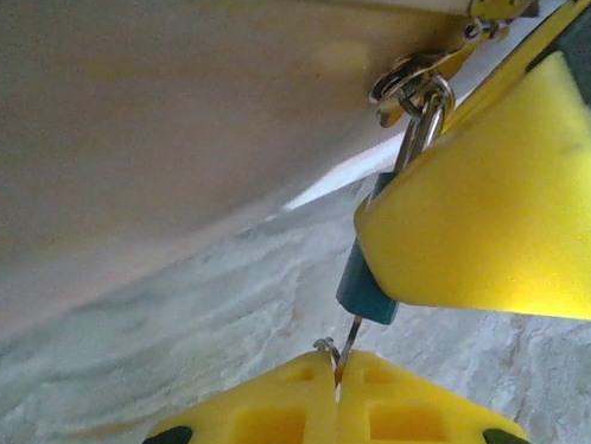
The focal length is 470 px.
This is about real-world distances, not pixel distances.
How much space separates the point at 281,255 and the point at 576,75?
127 millimetres

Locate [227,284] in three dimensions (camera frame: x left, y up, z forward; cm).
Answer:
(2.1, -1.9, 14.5)

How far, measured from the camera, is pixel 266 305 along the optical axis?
0.150 metres

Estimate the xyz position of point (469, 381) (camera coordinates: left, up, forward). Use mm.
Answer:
(-75, -69, 198)

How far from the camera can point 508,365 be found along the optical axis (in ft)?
0.728

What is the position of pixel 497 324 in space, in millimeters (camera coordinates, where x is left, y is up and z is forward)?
(-102, -52, 230)

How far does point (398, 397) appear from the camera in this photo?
7.3 centimetres

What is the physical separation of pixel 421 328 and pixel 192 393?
10.4cm

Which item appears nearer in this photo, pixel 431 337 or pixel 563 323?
pixel 431 337

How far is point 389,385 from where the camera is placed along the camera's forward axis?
76 millimetres

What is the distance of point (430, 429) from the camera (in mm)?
70

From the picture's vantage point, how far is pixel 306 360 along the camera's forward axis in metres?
0.087

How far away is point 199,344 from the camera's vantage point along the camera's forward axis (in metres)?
0.132

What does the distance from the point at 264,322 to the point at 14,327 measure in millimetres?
67

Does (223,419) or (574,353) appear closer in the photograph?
(223,419)

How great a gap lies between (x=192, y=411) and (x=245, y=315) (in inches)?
2.87

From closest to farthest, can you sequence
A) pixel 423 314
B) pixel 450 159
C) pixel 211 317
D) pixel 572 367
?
pixel 450 159 < pixel 211 317 < pixel 423 314 < pixel 572 367

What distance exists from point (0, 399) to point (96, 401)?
19 mm

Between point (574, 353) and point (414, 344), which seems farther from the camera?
point (574, 353)

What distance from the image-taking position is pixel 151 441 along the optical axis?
0.208ft

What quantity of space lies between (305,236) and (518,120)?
0.419 ft

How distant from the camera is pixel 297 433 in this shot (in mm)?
74

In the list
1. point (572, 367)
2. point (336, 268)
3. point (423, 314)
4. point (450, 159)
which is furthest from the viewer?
point (572, 367)
